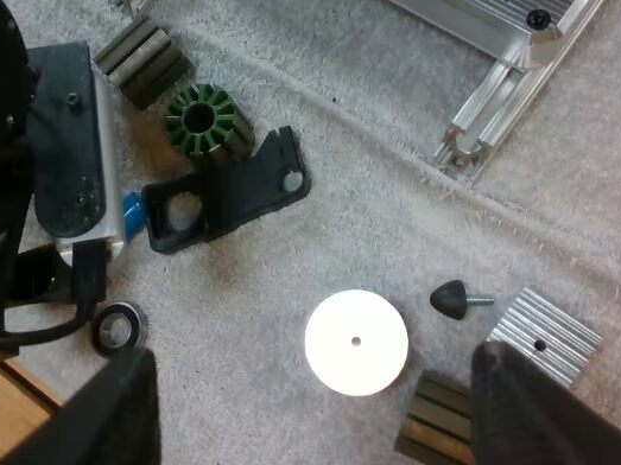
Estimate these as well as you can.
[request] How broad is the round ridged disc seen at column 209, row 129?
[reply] 38 millimeters or so.
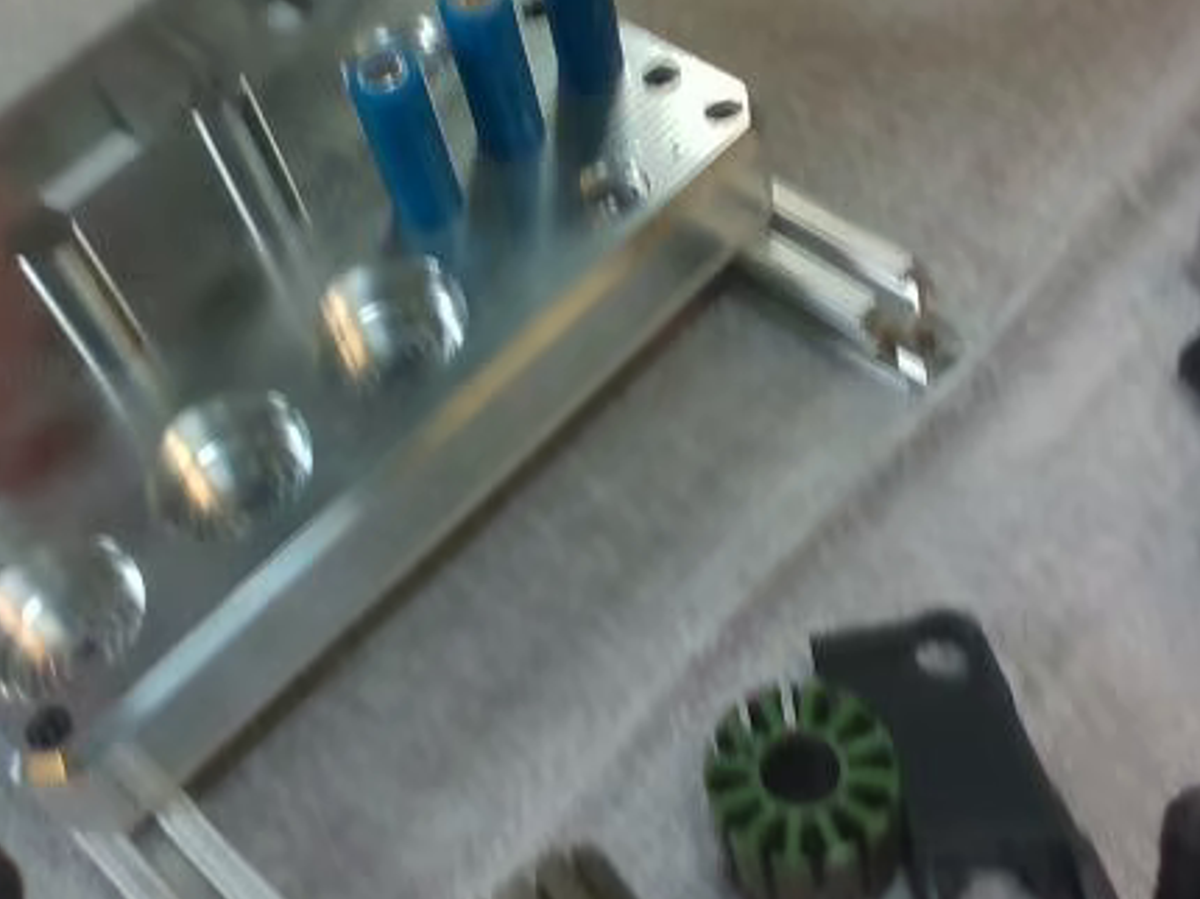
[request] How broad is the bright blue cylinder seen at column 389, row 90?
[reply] 17 millimeters or so.
